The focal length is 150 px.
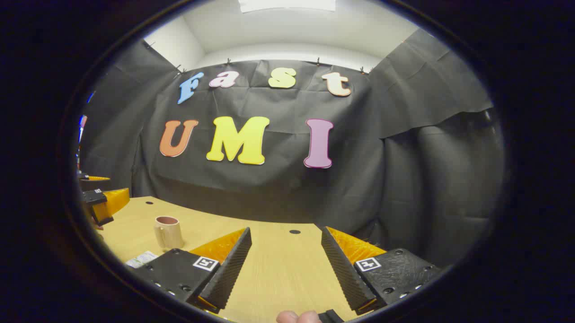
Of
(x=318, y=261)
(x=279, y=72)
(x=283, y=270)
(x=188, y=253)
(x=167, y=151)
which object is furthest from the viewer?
(x=279, y=72)

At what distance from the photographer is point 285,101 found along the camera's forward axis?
85.9 centimetres

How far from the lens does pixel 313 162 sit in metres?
0.73

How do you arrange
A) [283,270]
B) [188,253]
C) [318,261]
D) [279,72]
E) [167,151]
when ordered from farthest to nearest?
1. [279,72]
2. [167,151]
3. [318,261]
4. [283,270]
5. [188,253]

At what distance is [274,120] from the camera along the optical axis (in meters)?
0.81

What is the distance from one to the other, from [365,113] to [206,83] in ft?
4.14

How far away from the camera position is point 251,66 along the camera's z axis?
0.92 m

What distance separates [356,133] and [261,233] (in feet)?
2.60

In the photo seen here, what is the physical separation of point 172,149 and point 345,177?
1106mm

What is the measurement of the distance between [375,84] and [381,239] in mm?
1223

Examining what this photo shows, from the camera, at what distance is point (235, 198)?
2.337 ft

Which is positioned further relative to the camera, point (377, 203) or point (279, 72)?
point (279, 72)

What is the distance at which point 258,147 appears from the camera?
76.6cm

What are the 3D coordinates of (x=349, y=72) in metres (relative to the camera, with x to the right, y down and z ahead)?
(0.523, -0.925, 0.926)

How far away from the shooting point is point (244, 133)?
2.578 ft

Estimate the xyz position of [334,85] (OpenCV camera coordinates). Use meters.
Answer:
(0.336, -0.676, 0.886)

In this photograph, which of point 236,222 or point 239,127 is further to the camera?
point 239,127

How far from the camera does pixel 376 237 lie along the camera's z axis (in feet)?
2.00

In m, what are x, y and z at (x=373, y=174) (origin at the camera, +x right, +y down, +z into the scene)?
(0.469, 0.056, 0.709)

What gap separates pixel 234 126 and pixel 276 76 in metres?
0.58

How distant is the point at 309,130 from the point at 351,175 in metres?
0.37

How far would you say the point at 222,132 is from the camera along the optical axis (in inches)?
30.78

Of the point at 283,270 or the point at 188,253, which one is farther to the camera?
the point at 283,270
